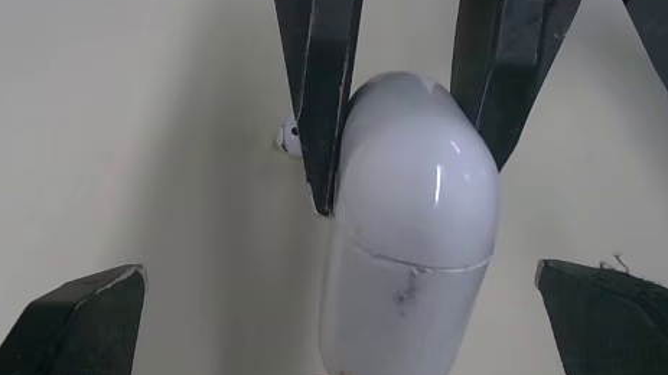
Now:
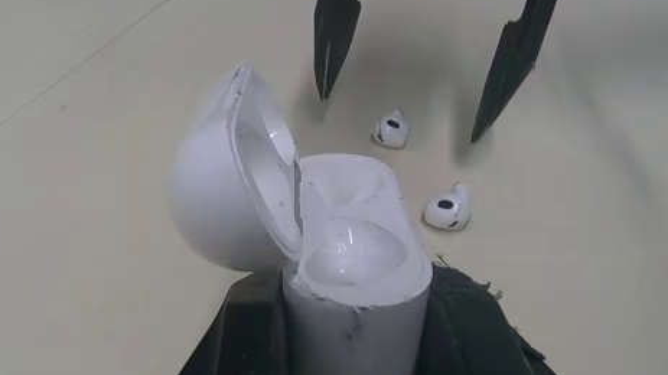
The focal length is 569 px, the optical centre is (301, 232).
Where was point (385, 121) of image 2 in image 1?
[290, 129]
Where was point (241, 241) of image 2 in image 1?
moved
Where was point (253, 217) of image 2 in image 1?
moved
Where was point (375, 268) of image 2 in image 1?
moved
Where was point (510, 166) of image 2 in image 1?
hidden
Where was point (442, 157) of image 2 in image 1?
hidden
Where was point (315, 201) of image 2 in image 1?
moved
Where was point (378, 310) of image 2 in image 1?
moved
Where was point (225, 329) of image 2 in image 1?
on the gripper
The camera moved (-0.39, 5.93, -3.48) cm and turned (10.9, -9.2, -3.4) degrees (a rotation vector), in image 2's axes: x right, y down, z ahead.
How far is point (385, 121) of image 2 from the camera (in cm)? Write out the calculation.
Match in image 1: (290, 129)
Lens distortion: small
With the camera's turn undone = (290, 129) rotated by (-10.9, 9.2, 3.4) degrees = (384, 240)
Parallax in y = 240 - 121 = 119 px
Pixels from centre = 240 - 232 = 8 px
Depth = (focal length * move down - pixels from centre * move ahead) / parallax = (569 * 5.93 - 8 * (-3.48)) / 119 = (3374.17 - (-27.84)) / 119 = 3402.01 / 119 = 28.6 cm
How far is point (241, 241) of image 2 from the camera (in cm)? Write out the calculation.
Match in image 1: it moved, so can't triangulate
Depth by eye: about 8.3 cm
